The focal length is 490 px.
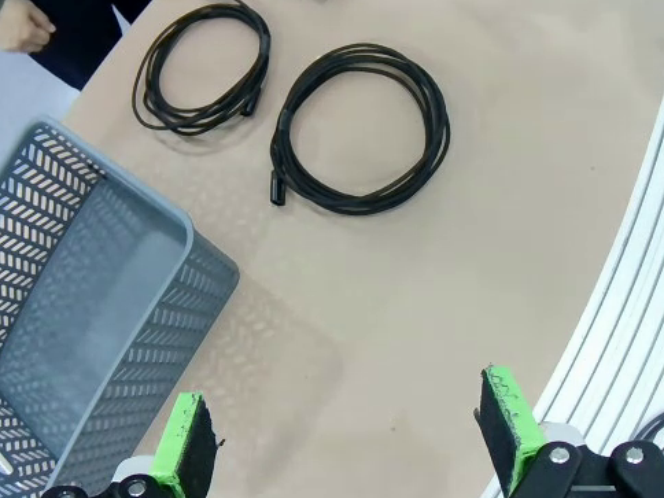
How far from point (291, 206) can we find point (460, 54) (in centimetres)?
23.1

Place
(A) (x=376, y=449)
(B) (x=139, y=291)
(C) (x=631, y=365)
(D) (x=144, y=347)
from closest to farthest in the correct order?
(D) (x=144, y=347) < (A) (x=376, y=449) < (B) (x=139, y=291) < (C) (x=631, y=365)

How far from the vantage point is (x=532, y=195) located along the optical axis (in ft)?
1.392

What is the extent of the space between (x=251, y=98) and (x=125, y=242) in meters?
0.191

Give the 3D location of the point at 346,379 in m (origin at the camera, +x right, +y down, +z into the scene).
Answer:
(0.012, 0.111, 0.412)

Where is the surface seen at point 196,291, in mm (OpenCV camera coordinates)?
(-105, 33, 373)

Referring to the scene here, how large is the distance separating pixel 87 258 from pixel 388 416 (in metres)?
0.338

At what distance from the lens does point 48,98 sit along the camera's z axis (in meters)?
1.579

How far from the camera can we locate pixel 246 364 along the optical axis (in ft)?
1.401

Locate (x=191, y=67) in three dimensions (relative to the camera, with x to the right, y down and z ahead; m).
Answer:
(-0.157, -0.200, 0.509)

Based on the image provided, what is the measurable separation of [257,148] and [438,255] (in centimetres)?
20.2

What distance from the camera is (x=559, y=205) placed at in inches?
16.47

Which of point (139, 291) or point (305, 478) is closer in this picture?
point (305, 478)

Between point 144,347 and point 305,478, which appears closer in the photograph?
point 144,347

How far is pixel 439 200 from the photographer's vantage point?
435mm

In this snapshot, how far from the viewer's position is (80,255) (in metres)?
0.476

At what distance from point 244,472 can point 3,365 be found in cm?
30.3

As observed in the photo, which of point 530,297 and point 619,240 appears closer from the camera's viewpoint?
point 530,297

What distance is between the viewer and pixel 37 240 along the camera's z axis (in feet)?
1.490

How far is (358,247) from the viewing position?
0.436 metres

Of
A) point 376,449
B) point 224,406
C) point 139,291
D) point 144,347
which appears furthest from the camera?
point 139,291

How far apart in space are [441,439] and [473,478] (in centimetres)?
4.5

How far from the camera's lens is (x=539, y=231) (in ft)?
1.365
